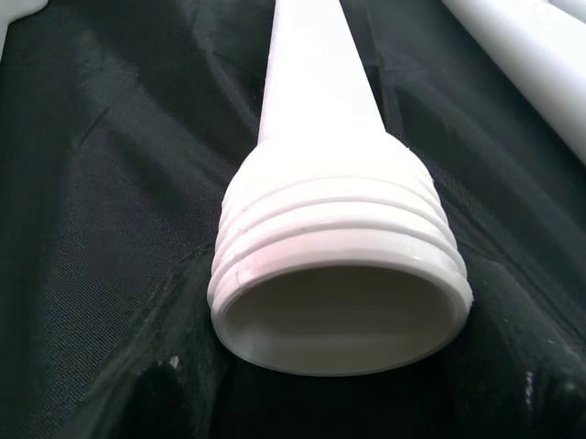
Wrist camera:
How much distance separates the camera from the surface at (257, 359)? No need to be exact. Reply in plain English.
7 centimetres, roughly.
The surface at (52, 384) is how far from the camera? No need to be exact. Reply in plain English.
About 8 centimetres.
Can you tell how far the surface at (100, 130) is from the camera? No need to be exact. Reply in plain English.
The depth is 14 centimetres.
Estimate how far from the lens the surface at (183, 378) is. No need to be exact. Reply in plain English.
6 centimetres.
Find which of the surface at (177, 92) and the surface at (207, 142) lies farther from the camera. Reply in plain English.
The farther one is the surface at (177, 92).
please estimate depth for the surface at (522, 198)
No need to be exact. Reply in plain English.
I'd estimate 12 centimetres.
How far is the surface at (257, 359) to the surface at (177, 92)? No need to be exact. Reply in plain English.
Around 13 centimetres, point to point.
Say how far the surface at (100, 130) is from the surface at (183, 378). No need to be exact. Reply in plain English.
About 12 centimetres, straight-line.
